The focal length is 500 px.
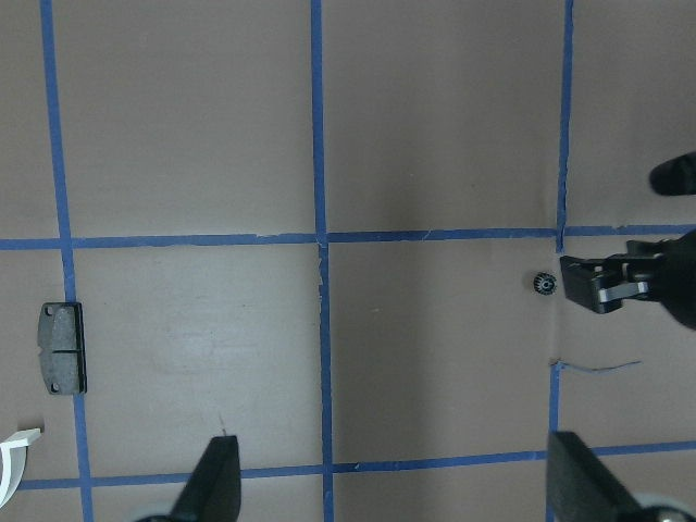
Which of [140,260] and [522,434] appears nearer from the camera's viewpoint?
[140,260]

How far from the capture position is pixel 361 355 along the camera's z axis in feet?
1.670

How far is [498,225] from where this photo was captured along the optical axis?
0.505m

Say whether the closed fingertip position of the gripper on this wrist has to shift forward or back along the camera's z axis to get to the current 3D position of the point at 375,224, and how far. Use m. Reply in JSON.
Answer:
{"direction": "forward", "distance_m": 0.335}

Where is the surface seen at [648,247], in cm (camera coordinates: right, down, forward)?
(22.4, -1.2, 37.9)

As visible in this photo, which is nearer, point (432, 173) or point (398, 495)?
point (432, 173)

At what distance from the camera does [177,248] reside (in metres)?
0.481

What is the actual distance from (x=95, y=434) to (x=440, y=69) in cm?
48.9

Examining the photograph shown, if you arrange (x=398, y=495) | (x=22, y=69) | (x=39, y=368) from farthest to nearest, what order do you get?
(x=398, y=495) > (x=39, y=368) > (x=22, y=69)

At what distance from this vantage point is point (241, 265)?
1.602 ft

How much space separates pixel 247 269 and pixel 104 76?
0.710 feet

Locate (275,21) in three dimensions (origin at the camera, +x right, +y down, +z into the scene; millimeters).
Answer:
(-69, -223, 464)

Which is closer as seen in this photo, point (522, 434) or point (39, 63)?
point (39, 63)

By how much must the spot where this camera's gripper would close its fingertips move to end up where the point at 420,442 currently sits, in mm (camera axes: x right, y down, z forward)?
(60, 129, 365)

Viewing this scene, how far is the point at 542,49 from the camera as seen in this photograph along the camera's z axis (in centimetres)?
48.8

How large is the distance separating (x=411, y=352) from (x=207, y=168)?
270mm

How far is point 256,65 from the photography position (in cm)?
46.7

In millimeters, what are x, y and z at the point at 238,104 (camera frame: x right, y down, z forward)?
(-104, -147, 470)

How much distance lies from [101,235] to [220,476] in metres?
0.411

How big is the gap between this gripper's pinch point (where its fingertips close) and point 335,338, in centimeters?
34.6

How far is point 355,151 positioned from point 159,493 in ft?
1.291

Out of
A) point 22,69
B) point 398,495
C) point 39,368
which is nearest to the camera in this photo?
point 22,69

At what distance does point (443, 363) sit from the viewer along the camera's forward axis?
20.38 inches

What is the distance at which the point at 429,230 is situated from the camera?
500 millimetres

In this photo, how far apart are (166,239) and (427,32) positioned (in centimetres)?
31.6

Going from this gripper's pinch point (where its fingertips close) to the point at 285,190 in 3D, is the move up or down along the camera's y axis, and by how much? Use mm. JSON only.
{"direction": "up", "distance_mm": 127}

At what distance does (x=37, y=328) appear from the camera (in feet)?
1.570
